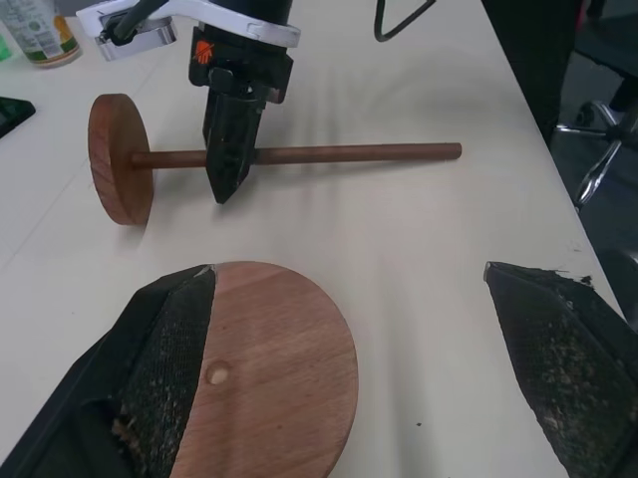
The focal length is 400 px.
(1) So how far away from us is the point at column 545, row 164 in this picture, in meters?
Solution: 0.288 m
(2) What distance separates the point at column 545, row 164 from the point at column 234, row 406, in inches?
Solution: 10.6 in
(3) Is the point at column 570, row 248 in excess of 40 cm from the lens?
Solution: no
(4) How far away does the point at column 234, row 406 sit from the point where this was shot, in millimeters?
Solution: 188 mm
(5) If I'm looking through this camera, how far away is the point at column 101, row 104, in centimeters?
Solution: 23.7 cm
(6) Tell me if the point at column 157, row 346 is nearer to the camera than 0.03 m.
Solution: no
